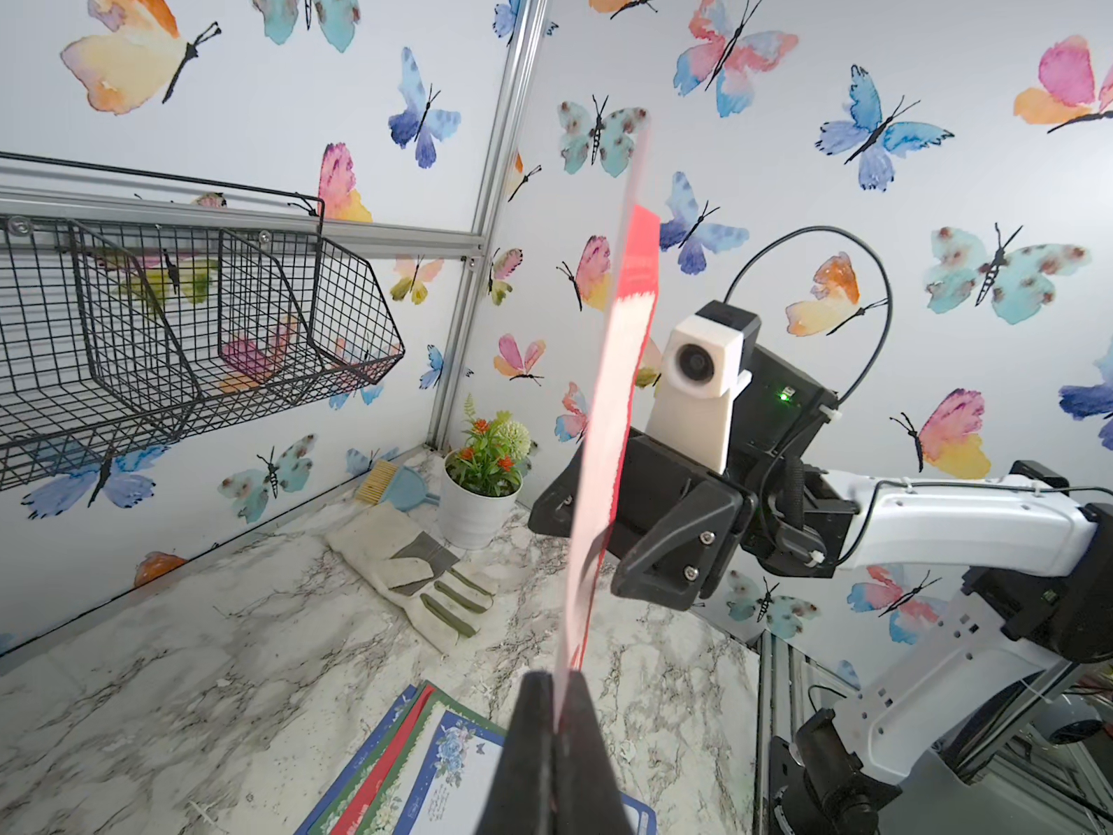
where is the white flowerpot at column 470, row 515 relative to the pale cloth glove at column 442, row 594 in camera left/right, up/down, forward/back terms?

right by 3.1 cm, up by 9.4 cm, forward by 5.6 cm

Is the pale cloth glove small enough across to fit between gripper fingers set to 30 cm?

yes

